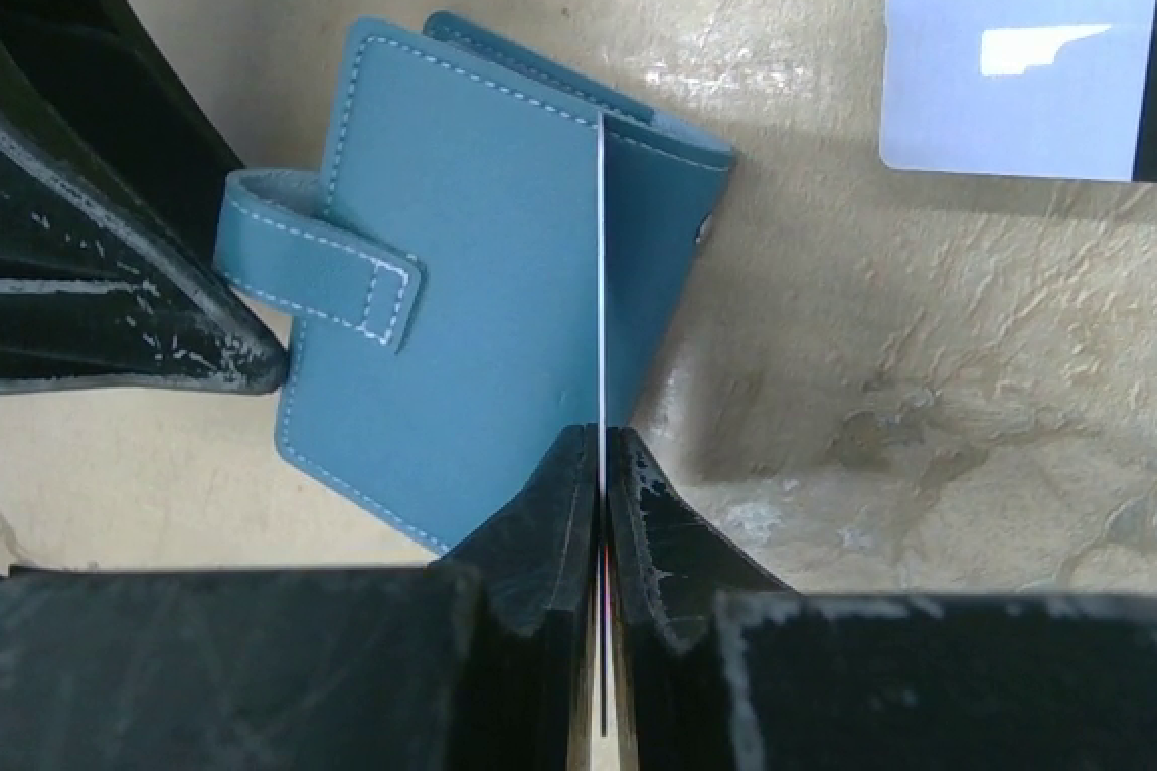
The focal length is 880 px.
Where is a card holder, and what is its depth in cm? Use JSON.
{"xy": [419, 246], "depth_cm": 16.8}
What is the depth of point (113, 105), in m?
0.185
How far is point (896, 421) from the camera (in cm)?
16.1
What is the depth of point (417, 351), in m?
0.174
